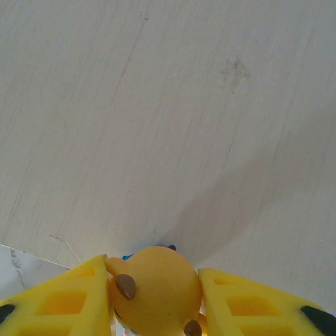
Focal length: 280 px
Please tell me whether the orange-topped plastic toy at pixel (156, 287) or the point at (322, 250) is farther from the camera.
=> the point at (322, 250)
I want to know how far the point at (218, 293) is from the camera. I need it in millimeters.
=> 69 millimeters
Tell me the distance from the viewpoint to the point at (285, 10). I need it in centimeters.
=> 13.7 centimeters
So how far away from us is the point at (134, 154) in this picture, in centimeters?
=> 12.2 centimeters
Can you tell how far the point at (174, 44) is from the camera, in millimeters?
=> 129 millimeters
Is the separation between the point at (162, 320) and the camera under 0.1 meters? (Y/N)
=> Y
